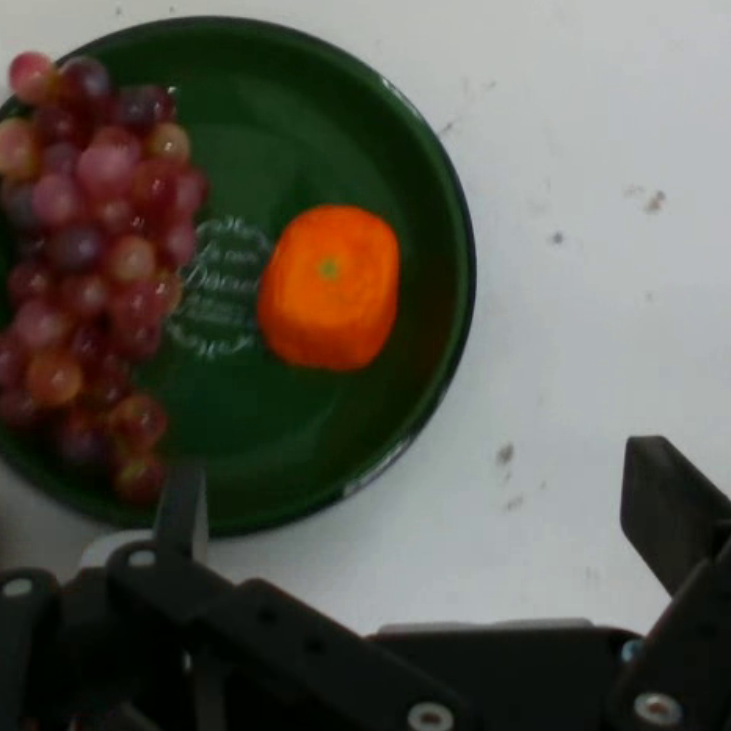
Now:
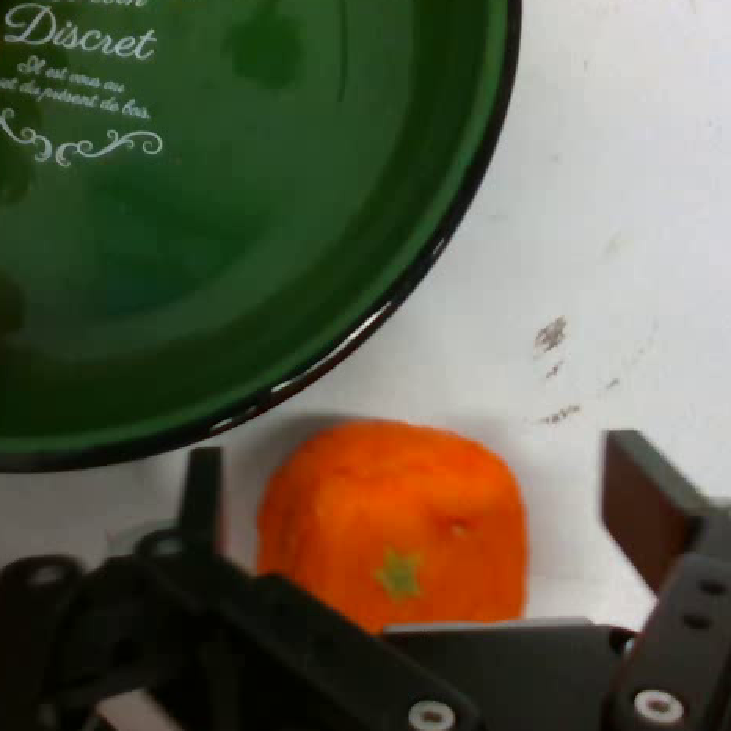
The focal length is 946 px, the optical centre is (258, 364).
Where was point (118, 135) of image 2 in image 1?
[243, 338]
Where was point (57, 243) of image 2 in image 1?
[209, 404]
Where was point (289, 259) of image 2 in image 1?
[348, 412]
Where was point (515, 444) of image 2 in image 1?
[487, 522]
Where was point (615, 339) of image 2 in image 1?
[545, 458]
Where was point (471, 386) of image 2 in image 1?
[460, 487]
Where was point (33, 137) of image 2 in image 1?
[195, 341]
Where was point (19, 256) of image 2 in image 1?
[187, 412]
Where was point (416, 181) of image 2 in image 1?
[423, 367]
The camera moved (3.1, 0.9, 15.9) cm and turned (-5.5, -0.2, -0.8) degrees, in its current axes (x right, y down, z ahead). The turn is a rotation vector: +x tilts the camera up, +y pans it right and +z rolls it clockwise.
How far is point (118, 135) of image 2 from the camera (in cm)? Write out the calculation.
In image 1: (243, 338)
Lens distortion: small
Without the rotation = (243, 338) rotated by (5.5, 0.2, 0.8) degrees = (247, 246)
Parallax in x = 247 - 118 = 129 px
Pixels from centre = 247 - 258 = -11 px
Depth = (focal length · move right - pixels from centre · move ahead) / parallax = (946 · 3.1 - (-11) · 15.9) / 129 = (2932.6 - (-174.9)) / 129 = 3107.5 / 129 = 24.1 cm
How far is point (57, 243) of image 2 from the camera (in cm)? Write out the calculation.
In image 1: (209, 404)
Lens distortion: small
Without the rotation = (209, 404) rotated by (5.5, 0.2, 0.8) degrees = (212, 312)
Parallax in x = 212 - 57 = 155 px
Pixels from centre = 212 - 258 = -46 px
Depth = (focal length · move right - pixels from centre · move ahead) / parallax = (946 · 3.1 - (-46) · 15.9) / 155 = (2932.6 - (-731.4)) / 155 = 3664 / 155 = 23.6 cm
